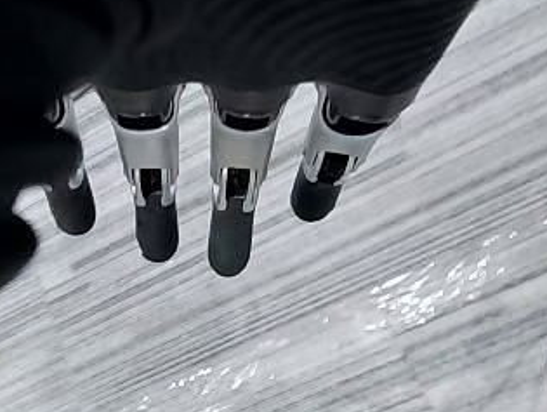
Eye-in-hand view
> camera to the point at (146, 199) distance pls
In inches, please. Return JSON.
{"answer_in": 6.1}
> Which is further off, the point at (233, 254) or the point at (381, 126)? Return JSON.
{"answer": "point at (233, 254)"}
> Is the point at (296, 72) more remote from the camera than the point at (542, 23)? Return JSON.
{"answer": false}
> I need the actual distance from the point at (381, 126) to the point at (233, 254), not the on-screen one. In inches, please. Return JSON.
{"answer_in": 2.6}
